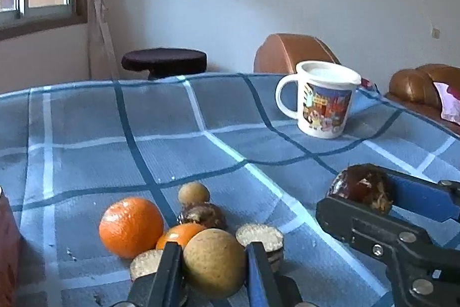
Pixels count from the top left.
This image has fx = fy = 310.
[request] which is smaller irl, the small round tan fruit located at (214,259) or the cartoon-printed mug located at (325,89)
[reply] the small round tan fruit
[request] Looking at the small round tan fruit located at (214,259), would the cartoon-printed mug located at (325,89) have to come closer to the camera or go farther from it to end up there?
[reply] closer
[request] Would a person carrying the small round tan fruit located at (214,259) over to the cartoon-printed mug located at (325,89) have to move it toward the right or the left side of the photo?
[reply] right
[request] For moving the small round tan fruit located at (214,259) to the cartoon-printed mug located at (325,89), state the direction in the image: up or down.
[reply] up
